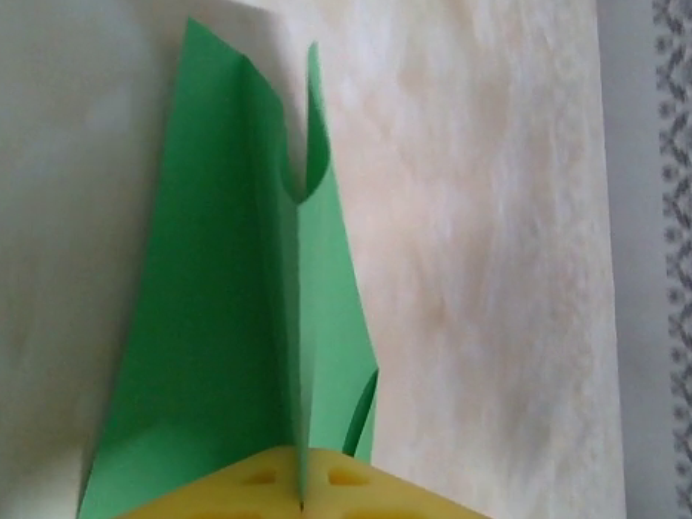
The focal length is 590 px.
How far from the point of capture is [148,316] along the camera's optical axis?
10.7 centimetres

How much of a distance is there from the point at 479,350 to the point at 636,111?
1.402 feet

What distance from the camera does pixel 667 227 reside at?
578 millimetres

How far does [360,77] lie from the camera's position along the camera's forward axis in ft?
0.583

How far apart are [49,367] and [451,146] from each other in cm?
18.2

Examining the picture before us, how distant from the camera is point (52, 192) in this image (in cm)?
9.2

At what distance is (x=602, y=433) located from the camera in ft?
1.587

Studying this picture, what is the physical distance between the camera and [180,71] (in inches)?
4.48

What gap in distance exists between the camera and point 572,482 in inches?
15.58

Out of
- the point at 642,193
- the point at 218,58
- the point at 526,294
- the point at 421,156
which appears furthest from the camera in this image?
the point at 642,193

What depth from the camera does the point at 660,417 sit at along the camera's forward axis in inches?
23.71

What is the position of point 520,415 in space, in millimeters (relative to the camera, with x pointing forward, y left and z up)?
(303, -88, -79)

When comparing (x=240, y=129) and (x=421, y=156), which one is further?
(x=421, y=156)

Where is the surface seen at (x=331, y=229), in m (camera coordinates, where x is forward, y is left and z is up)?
(0.157, 0.004, 0.008)

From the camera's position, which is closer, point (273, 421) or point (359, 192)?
point (273, 421)

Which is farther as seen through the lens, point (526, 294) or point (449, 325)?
point (526, 294)

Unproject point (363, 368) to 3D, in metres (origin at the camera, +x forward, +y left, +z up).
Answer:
(0.171, -0.005, -0.032)

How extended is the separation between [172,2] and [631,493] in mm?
677

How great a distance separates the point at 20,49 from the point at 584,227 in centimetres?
42.5

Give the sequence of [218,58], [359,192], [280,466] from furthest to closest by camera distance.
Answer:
[359,192]
[218,58]
[280,466]

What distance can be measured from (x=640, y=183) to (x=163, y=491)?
1.912ft

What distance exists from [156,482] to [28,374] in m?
0.034

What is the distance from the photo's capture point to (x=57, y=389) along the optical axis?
92 millimetres
